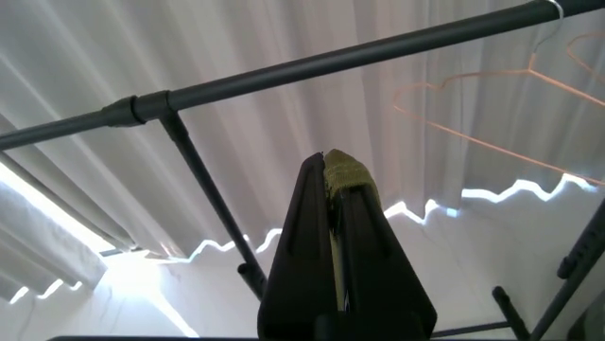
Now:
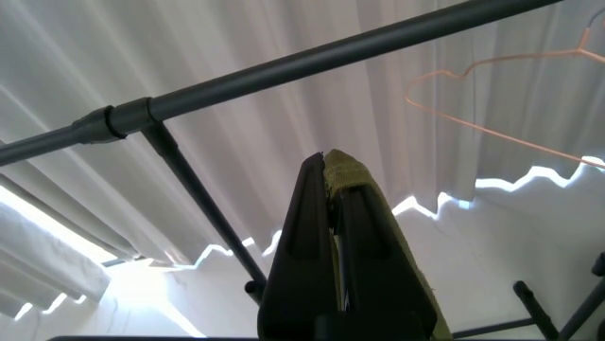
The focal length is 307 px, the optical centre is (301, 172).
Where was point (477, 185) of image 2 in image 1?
[464, 194]
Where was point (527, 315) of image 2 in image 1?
[503, 319]
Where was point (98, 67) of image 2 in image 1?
[112, 63]
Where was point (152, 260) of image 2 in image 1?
[148, 252]
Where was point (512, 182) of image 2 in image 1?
[498, 193]
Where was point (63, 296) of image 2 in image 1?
[60, 282]
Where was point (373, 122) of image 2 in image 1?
[367, 129]
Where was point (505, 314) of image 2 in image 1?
[483, 316]
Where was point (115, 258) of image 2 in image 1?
[113, 248]
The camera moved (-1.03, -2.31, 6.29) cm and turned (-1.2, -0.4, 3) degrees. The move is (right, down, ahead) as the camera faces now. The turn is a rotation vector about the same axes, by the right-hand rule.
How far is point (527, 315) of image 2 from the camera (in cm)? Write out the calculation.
Match in image 1: (503, 319)
Lens distortion: small
Without the rotation = (503, 319) rotated by (1.2, 0.4, -3) degrees = (511, 301)
Disparity in x = 511 - 527 = -16 px
Pixels from centre = 511 - 301 = 210 px
Depth = (focal length · move right - pixels from centre · move ahead) / disparity = (307 · (-1.03) - 210 · 6.29) / (-16) = (-316.21 - 1320.9) / (-16) = -1637.11 / (-16) = 102.3 cm
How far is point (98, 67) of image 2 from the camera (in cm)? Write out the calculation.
Match in image 1: (112, 63)
Lens distortion: small
Without the rotation = (112, 63) rotated by (1.2, 0.4, -3) degrees = (108, 66)
Disparity in x = 108 - 98 = 10 px
Pixels from centre = 108 - 301 = -193 px
Depth = (focal length · move right - pixels from centre · move ahead) / disparity = (307 · (-1.03) - (-193) · 6.29) / 10 = (-316.21 - (-1213.97)) / 10 = 897.76 / 10 = 89.8 cm
